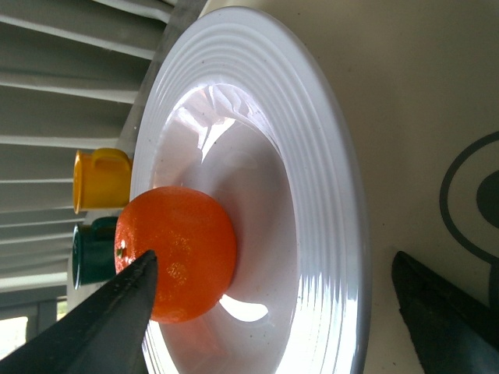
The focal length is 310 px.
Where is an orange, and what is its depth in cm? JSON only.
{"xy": [175, 221], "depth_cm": 14.8}
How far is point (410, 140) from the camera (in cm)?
9.0
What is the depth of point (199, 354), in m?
0.175
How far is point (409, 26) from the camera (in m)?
0.091
